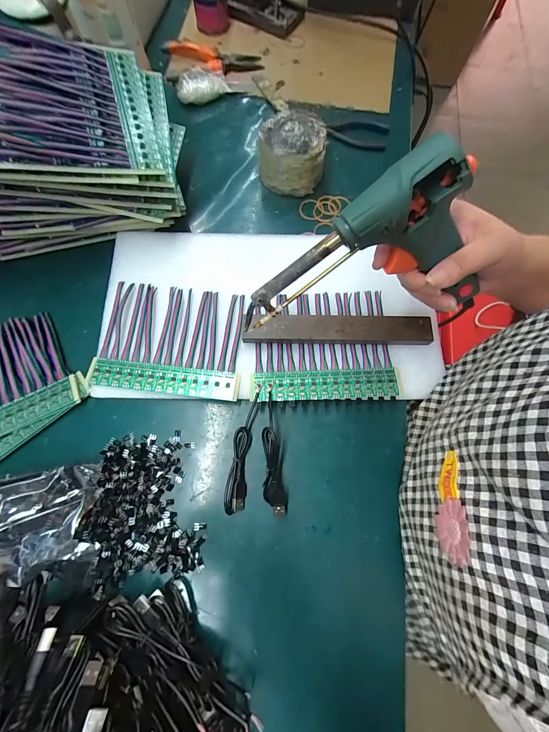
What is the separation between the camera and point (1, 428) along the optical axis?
31.9 cm

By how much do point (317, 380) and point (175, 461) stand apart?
0.17m

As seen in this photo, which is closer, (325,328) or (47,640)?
(47,640)

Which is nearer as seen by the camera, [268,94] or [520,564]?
[520,564]

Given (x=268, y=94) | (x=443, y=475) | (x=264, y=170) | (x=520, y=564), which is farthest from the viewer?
(x=268, y=94)

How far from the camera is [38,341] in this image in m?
0.36

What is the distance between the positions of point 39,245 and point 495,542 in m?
0.53

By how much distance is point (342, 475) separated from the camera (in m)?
0.32

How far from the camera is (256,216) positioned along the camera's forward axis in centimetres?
41.6

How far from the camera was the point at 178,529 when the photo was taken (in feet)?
0.99

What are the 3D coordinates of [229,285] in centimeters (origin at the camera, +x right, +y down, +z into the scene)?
(-6.6, -11.9, 45.3)

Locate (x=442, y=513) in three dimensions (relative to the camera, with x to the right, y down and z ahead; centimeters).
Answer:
(12.1, 10.7, 22.1)

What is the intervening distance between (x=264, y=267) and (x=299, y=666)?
0.44 meters

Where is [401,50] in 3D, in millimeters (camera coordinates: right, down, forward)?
(242, -604, 585)

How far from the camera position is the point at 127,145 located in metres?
0.30

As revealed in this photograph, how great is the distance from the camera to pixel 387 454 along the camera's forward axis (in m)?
0.33

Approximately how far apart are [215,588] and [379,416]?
0.774 feet

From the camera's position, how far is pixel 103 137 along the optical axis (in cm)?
29.9

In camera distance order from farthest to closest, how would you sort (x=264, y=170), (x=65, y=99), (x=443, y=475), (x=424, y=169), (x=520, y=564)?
(x=264, y=170) > (x=65, y=99) > (x=443, y=475) > (x=424, y=169) > (x=520, y=564)

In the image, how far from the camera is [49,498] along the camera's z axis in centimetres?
28.5

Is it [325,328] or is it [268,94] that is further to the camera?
[268,94]

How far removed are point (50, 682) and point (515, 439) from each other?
1.115ft

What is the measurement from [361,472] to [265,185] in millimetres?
393
